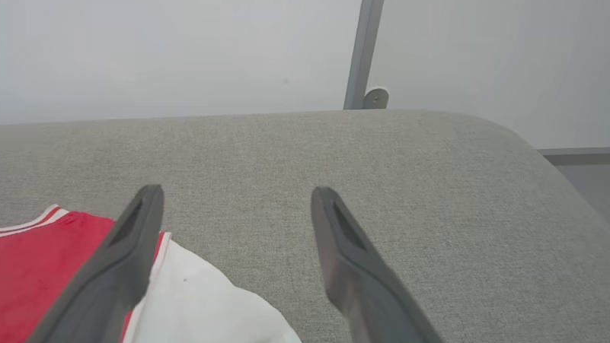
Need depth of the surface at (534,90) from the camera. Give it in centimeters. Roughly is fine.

78cm

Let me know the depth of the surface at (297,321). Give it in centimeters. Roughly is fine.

25cm

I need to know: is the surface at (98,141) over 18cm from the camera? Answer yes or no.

yes

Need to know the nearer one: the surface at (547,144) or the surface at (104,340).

the surface at (104,340)

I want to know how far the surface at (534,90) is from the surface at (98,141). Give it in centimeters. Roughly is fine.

78cm

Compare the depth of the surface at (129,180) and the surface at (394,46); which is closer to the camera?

the surface at (129,180)

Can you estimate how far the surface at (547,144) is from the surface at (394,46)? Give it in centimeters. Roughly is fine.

43cm

